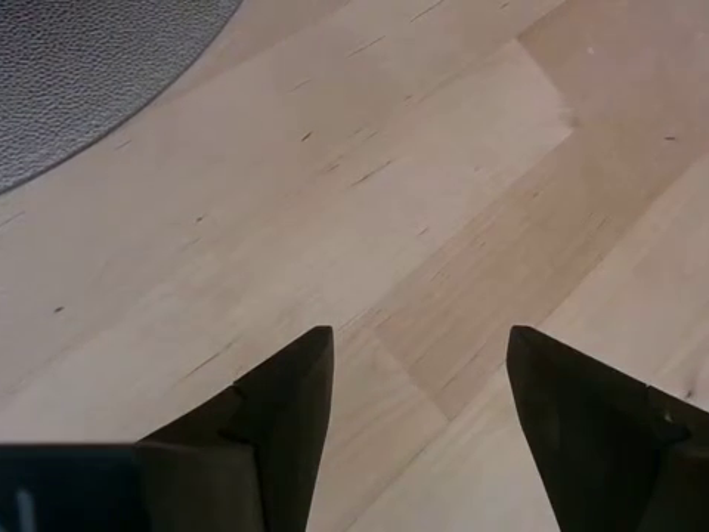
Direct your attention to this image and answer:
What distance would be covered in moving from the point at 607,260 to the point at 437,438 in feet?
0.371

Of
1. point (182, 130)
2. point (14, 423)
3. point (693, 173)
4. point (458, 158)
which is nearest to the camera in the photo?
point (14, 423)

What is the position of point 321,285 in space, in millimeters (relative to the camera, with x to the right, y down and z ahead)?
(-11, 7, 165)

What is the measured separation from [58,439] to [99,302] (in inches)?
1.52

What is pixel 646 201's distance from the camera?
224mm

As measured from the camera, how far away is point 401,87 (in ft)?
0.643

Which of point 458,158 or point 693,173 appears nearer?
point 458,158

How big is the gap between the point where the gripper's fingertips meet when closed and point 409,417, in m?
0.064

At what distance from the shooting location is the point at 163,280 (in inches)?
5.88

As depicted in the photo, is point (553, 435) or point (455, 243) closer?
point (553, 435)

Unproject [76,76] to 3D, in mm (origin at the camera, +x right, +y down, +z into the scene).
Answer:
(-89, -61, 155)

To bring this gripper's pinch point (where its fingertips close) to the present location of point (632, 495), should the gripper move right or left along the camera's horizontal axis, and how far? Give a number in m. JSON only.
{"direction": "right", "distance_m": 0.020}

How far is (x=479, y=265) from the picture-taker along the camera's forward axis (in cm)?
18.8

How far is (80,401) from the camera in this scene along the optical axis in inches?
5.30

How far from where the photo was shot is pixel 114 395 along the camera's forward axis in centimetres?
13.8

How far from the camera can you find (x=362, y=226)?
176 mm

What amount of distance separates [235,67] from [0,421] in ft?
0.434

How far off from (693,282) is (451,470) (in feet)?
0.508

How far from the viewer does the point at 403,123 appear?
0.192 metres

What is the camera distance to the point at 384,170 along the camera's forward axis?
184mm

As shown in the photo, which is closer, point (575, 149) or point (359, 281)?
point (359, 281)

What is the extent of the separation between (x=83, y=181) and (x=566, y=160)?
193 mm

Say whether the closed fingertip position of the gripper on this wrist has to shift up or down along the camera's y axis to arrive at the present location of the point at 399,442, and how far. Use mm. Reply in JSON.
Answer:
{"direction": "down", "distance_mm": 40}

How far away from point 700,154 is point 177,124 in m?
0.256

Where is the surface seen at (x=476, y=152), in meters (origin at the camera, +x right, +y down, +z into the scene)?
(0.051, -0.048, 0.200)

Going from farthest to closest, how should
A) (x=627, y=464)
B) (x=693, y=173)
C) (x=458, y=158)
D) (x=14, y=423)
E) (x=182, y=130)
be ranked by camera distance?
(x=693, y=173), (x=458, y=158), (x=182, y=130), (x=14, y=423), (x=627, y=464)

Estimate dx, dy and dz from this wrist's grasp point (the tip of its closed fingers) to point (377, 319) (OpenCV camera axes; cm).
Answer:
(-0.6, -0.1, 6.0)
